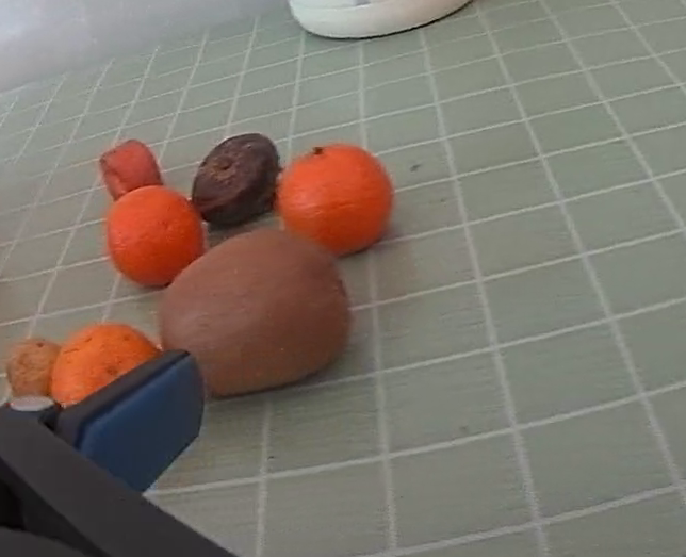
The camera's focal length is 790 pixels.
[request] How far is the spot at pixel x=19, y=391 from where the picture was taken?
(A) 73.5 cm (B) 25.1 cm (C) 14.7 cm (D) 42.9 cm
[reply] (B)
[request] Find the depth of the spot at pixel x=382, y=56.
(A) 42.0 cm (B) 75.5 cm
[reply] (A)
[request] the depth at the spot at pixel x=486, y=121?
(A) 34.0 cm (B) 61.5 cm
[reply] (A)
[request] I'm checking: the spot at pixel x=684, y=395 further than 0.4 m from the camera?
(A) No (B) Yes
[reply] (A)
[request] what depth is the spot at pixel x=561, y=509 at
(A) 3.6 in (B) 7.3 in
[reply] (B)
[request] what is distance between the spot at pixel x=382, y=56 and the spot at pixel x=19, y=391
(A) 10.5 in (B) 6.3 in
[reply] (A)
